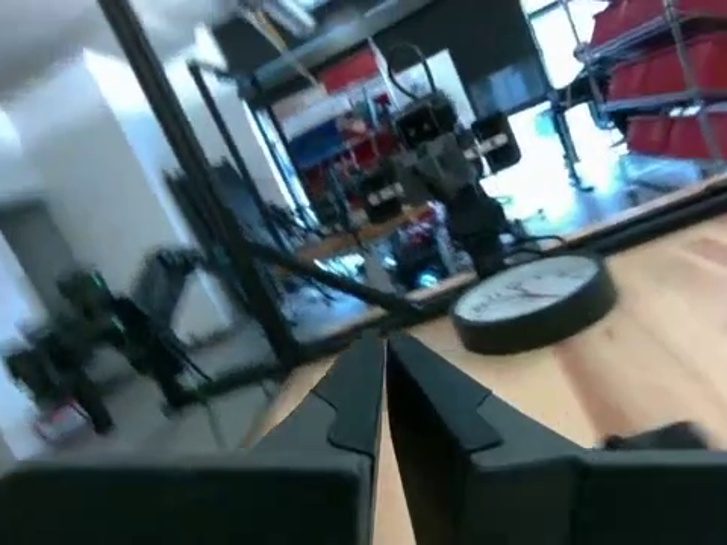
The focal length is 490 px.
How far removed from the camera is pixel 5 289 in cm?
330.9

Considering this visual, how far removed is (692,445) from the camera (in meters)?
0.323

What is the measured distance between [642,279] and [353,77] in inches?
132.03

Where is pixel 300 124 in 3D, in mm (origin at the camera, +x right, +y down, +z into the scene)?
(-457, -1069, 3547)

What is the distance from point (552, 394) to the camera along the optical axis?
44.6 centimetres

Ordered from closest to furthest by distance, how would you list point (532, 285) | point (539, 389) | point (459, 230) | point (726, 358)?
point (726, 358)
point (539, 389)
point (532, 285)
point (459, 230)

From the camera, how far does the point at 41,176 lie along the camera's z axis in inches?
151.47

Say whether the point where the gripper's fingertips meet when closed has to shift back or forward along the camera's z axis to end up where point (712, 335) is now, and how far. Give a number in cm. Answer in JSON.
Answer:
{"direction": "forward", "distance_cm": 30.3}

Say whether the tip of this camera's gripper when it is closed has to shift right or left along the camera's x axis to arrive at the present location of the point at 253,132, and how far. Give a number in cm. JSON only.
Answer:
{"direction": "left", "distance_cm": 81.7}

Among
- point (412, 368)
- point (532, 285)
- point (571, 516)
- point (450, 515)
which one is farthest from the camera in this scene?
point (532, 285)

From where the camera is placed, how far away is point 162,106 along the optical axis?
2.322ft

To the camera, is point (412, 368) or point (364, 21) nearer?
point (412, 368)

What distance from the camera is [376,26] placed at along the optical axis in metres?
3.704

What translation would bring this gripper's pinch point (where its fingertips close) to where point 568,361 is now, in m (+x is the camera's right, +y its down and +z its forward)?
(0.192, 0.067, 0.372)

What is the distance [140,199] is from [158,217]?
0.201 meters

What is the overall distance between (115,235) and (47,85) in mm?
1253

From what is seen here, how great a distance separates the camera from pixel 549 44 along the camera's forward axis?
10.610 feet

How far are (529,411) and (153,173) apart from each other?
12.944 feet

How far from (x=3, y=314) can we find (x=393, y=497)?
12.292 feet

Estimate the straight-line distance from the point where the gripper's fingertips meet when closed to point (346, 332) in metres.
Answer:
0.730

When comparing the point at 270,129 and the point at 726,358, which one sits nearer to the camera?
the point at 726,358

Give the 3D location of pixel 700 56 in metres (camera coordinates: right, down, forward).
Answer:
(1.127, -0.722, 1.667)

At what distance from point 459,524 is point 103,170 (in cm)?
435.4

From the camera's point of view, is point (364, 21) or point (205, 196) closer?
point (205, 196)

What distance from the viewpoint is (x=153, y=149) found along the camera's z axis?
3918 mm

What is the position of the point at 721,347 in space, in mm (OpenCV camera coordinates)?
(284, 59, 395)

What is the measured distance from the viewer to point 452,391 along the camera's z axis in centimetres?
7.6
